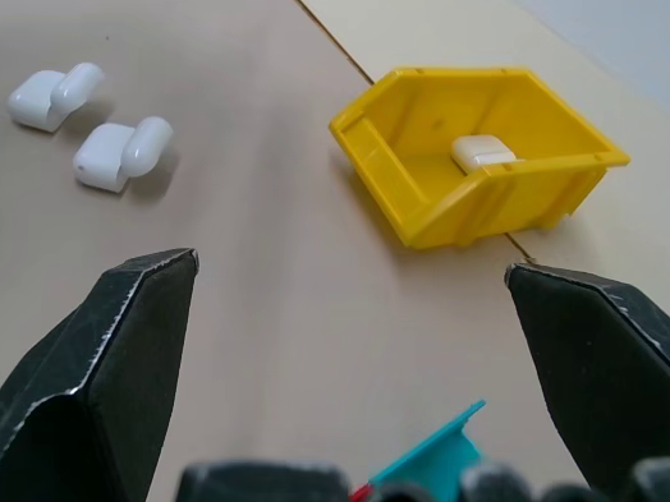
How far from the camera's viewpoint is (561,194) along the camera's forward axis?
351 mm

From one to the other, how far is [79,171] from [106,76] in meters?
0.116

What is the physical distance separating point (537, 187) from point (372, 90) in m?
0.126

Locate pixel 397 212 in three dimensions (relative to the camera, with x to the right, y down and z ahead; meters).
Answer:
(0.037, -0.023, 0.307)

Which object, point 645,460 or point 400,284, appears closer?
point 645,460

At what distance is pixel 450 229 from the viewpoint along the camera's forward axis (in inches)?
12.44

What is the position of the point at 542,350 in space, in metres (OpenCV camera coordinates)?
(0.037, 0.018, 0.090)

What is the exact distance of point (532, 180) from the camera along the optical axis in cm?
31.3

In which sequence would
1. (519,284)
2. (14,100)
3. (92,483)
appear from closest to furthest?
(92,483) → (519,284) → (14,100)

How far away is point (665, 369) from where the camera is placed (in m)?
0.062

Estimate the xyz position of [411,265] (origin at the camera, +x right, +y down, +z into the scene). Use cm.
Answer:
(4.7, 0.9, 31.6)

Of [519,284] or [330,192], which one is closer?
[519,284]

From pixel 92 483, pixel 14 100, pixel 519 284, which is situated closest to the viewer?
pixel 92 483

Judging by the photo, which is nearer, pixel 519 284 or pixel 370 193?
pixel 519 284

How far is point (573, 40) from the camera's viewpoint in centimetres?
66.7

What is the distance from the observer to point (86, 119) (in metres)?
0.326

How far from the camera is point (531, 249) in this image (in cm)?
35.8

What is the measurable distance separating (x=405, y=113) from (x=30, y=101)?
24.7 centimetres

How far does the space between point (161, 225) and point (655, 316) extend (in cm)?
26.2

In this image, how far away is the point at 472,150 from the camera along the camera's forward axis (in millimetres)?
387

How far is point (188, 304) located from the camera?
9.6cm

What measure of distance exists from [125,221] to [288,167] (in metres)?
0.115

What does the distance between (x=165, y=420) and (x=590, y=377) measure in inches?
2.55
